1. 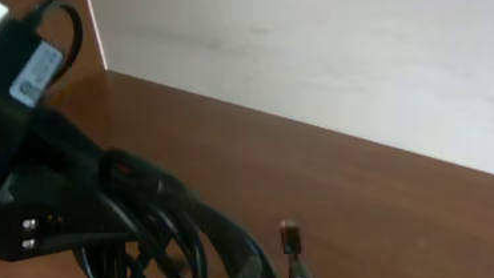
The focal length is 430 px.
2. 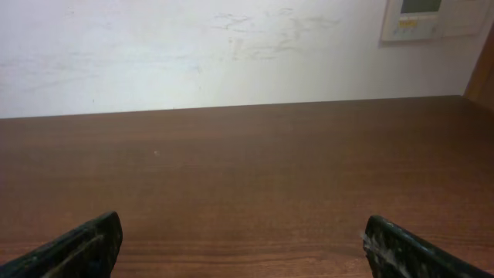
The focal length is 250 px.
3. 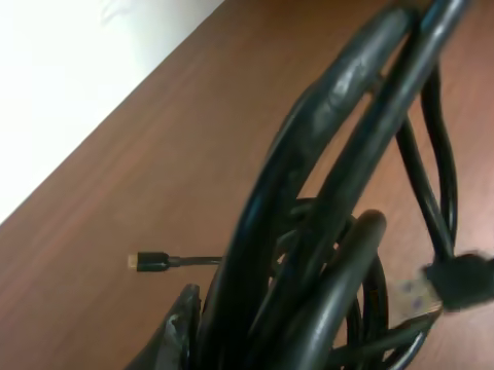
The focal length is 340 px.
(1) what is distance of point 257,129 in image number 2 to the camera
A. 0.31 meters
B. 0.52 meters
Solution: B
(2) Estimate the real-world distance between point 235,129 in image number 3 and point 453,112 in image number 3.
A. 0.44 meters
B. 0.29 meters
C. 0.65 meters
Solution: B
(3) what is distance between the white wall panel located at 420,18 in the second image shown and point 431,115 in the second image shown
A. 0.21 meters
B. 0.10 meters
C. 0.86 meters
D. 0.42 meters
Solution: A
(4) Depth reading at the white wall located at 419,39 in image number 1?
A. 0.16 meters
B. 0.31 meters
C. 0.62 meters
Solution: C
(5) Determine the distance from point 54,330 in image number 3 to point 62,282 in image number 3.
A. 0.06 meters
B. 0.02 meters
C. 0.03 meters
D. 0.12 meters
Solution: A
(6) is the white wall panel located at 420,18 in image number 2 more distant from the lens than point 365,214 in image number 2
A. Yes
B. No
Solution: A
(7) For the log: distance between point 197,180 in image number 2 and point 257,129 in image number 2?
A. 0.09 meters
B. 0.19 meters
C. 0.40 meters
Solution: B
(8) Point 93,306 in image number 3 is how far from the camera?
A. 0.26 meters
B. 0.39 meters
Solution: B
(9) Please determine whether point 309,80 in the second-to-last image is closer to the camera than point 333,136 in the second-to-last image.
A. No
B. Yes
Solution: A
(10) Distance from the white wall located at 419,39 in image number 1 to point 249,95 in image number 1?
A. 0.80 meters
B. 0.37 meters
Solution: B
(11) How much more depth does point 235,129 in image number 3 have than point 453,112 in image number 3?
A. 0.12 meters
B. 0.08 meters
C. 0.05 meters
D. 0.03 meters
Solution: B
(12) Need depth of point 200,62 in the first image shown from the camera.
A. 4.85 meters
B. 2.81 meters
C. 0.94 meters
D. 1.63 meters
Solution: C
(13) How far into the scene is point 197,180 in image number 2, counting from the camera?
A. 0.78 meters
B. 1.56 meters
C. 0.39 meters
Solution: C
